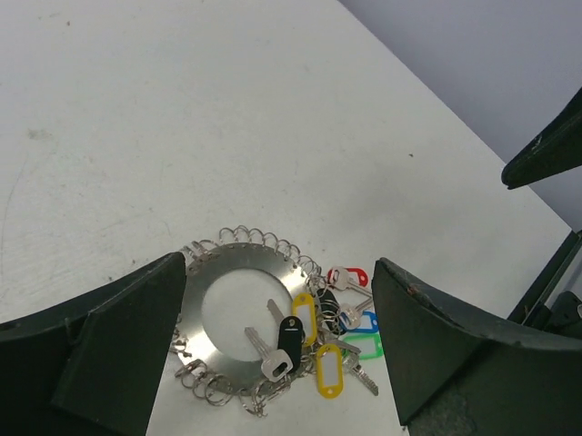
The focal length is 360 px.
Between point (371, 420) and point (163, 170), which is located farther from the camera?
point (163, 170)

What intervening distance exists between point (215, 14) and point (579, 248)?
0.69m

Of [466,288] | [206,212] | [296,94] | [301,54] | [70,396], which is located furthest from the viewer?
[301,54]

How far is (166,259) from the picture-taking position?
0.13 metres

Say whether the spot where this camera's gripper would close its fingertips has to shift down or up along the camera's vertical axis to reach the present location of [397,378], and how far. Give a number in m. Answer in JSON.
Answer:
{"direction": "down", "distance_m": 0.032}

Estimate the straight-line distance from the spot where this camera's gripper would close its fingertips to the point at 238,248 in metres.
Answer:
0.21

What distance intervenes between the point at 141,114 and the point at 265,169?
15.4 cm

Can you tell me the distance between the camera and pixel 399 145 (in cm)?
53.9

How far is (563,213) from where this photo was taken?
0.63 metres

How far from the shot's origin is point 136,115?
1.324 ft

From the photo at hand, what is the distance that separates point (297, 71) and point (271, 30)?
10.1cm

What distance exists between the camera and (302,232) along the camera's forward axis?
0.40 m

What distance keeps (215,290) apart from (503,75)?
612mm

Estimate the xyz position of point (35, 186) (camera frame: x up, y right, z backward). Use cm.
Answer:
(3.2, -23.1, -32.1)

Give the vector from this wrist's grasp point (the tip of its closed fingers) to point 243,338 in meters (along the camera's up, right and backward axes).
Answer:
(-0.085, -0.035, -0.164)

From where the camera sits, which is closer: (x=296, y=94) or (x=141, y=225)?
(x=141, y=225)

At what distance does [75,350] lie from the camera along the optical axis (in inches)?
2.98

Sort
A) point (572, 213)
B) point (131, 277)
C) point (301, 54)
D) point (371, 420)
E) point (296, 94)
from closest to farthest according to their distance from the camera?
1. point (131, 277)
2. point (371, 420)
3. point (296, 94)
4. point (301, 54)
5. point (572, 213)

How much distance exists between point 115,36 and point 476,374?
54.4 centimetres

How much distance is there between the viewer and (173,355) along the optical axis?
28.7 cm

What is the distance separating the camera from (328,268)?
1.253ft

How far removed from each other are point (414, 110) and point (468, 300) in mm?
337

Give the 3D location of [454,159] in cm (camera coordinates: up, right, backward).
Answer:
(10.0, 26.4, -57.0)

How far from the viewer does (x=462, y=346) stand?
0.229ft

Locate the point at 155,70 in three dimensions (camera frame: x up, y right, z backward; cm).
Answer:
(19.3, -16.9, -45.1)

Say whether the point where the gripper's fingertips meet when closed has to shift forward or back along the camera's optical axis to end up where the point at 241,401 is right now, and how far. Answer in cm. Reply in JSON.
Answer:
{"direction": "forward", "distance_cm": 13.7}

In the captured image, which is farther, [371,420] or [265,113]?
[265,113]
